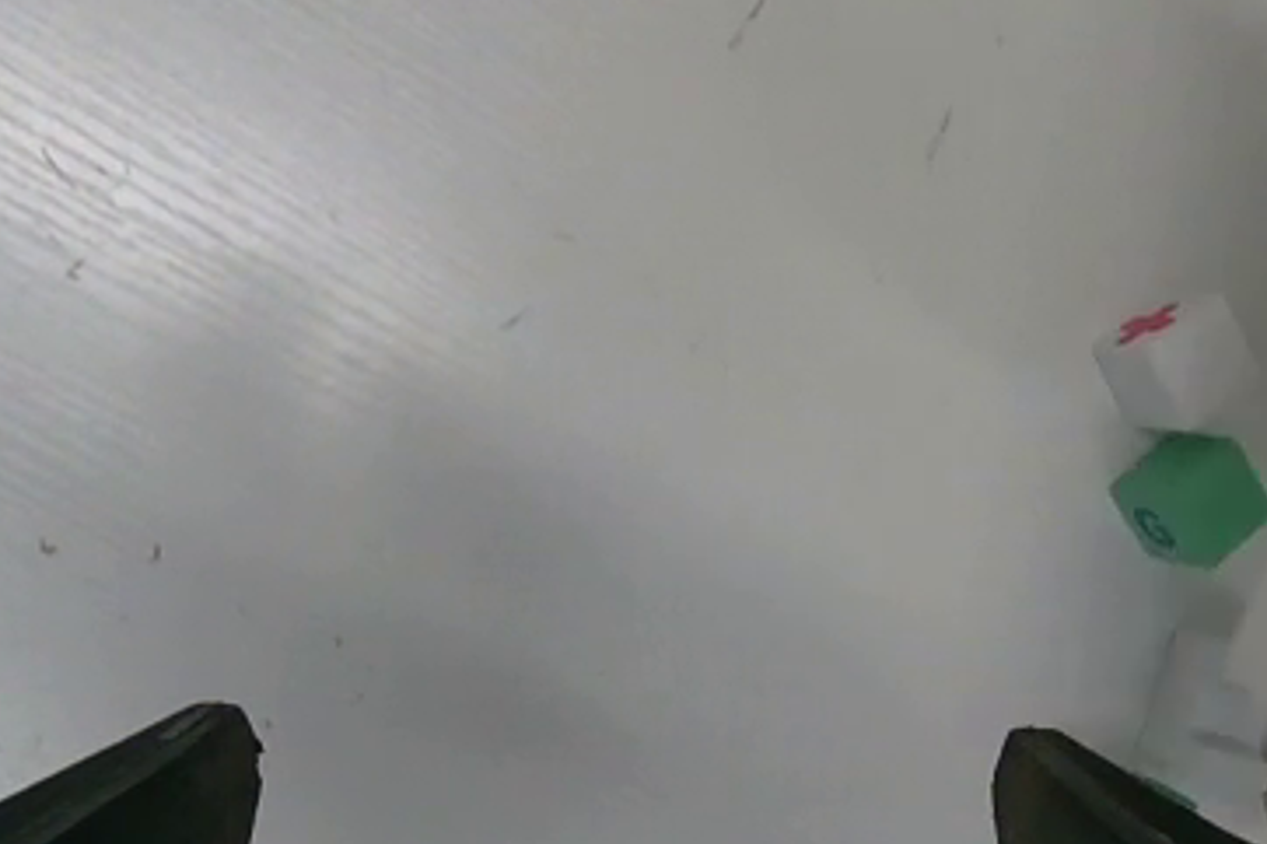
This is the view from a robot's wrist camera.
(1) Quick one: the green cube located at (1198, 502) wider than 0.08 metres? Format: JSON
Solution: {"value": false}
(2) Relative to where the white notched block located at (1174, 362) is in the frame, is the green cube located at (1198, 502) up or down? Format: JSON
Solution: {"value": "down"}
